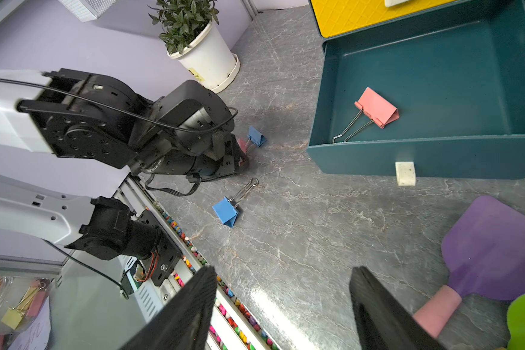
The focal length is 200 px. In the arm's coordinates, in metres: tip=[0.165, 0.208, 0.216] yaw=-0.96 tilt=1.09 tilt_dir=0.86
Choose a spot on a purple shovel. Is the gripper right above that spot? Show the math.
Purple shovel: pixel (502, 253)
Spot straight below the gripper: (351, 295)
Gap right in the image ≈ 0.155 m
Gap up in the image ≈ 0.033 m
Image right, in the arm's axes = (cos(yaw), sin(yaw)) = (cos(-0.96), sin(-0.96)) = (0.574, -0.819)
Image up, in the arm's axes = (-sin(yaw), cos(yaw)) = (0.819, 0.574)
Move = gap right × image right + gap up × image up = 0.155 × (0.574, -0.819) + 0.033 × (0.819, 0.574) = (0.116, -0.108) m
Target = tip + move = (0.165, 0.208) + (0.116, -0.108) = (0.281, 0.100) m
Distance to move = √(0.116² + (-0.108)²) = 0.158 m
Lined up (within 0.02 m)? 0.158 ≥ 0.02, so no
